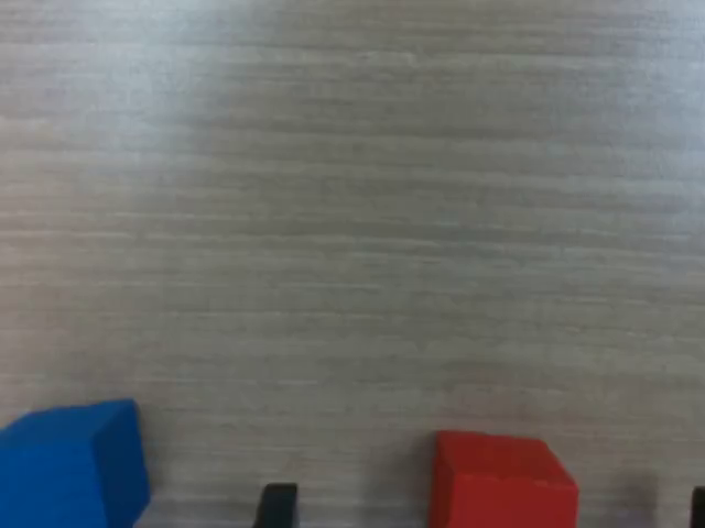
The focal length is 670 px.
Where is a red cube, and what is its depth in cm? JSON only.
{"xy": [502, 481], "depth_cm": 13.3}
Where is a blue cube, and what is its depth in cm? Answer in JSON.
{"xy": [72, 465], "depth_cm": 13.2}
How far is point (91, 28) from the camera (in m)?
0.152
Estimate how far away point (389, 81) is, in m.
0.152
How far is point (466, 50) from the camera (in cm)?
15.1
